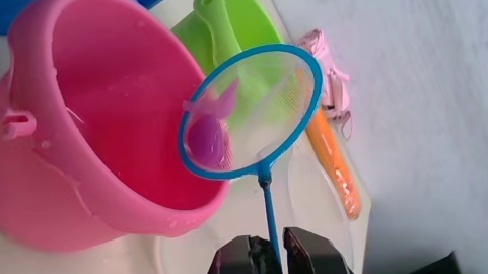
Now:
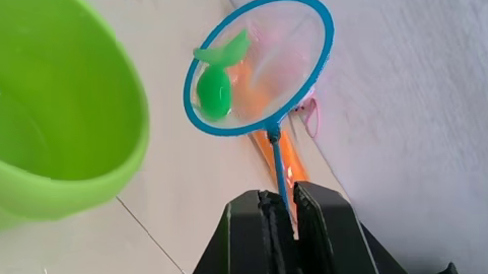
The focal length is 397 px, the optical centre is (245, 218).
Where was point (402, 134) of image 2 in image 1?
[415, 142]
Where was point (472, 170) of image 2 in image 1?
[471, 175]
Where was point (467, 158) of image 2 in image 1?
[467, 165]
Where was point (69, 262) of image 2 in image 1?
hidden
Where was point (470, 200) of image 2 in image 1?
[469, 200]
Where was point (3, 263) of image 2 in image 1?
hidden
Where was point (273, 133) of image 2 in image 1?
moved
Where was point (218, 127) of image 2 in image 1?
moved
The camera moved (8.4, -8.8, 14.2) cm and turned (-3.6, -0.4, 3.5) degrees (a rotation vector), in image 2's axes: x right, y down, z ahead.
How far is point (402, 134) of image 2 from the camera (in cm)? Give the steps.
In image 1: (415, 142)
Lens distortion: small
Without the rotation = (415, 142) rotated by (3.6, 0.4, -3.5) degrees = (415, 105)
Shift in y = 105 - 134 = -29 px
Pixels from centre = 105 - 218 = -113 px
Depth = (focal length · move down - pixels from centre · move ahead) / shift = (397 · (-8.8) - (-113) · 14.2) / (-29) = (-3493.6 - (-1604.6)) / (-29) = -1889 / (-29) = 65.1 cm
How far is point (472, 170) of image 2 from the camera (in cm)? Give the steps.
In image 1: (471, 175)
Lens distortion: small
Without the rotation = (471, 175) rotated by (3.6, 0.4, -3.5) degrees = (473, 135)
Shift in y = 135 - 170 = -35 px
Pixels from centre = 135 - 218 = -83 px
Depth = (focal length · move down - pixels from centre · move ahead) / shift = (397 · (-8.8) - (-83) · 14.2) / (-35) = (-3493.6 - (-1178.6)) / (-35) = -2315 / (-35) = 66.1 cm
